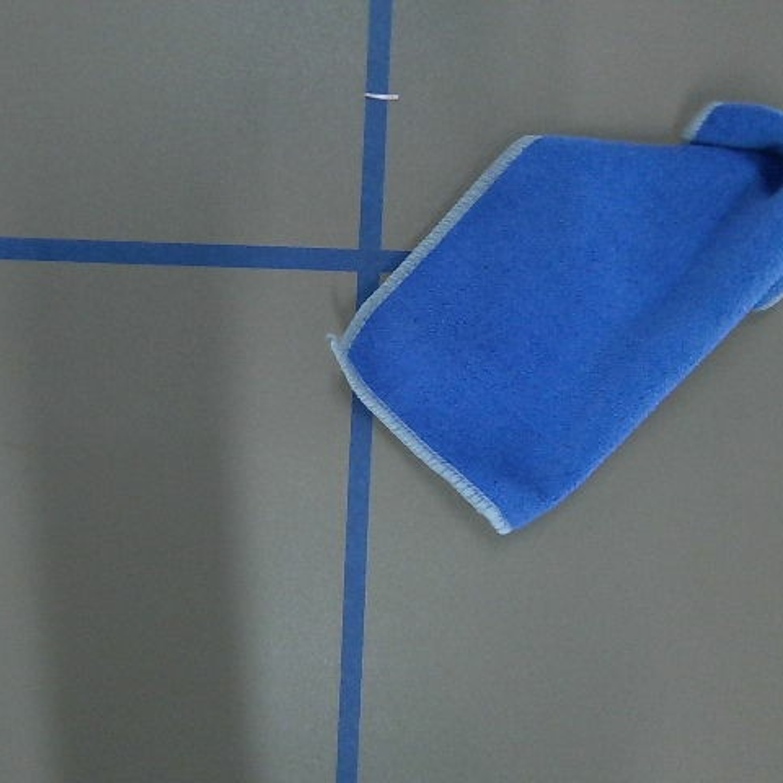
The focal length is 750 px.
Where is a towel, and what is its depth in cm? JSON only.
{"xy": [594, 265], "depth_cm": 33.7}
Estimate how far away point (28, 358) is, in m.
0.347
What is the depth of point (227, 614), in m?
0.355
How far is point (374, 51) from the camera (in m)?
0.336
